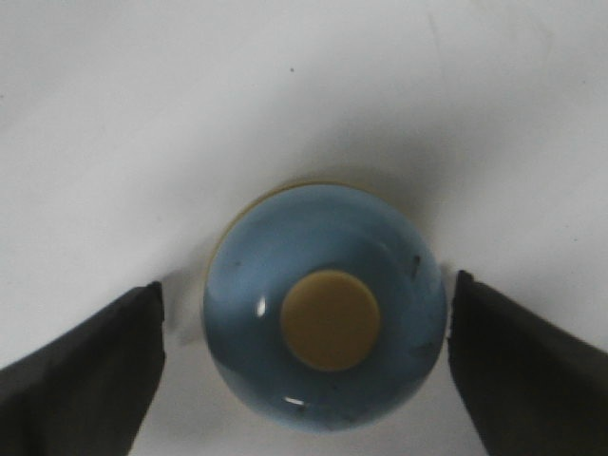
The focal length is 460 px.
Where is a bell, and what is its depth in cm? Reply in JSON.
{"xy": [324, 306], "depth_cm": 9.3}
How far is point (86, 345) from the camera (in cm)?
8.1
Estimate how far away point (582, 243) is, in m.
0.13
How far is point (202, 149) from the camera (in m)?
0.14
